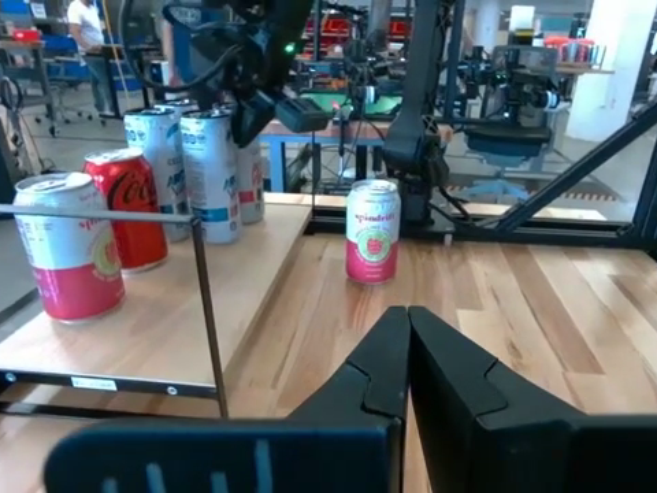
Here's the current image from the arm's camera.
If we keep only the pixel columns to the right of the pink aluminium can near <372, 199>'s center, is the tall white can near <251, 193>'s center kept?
no
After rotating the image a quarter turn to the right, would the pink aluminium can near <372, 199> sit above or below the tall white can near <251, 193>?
below
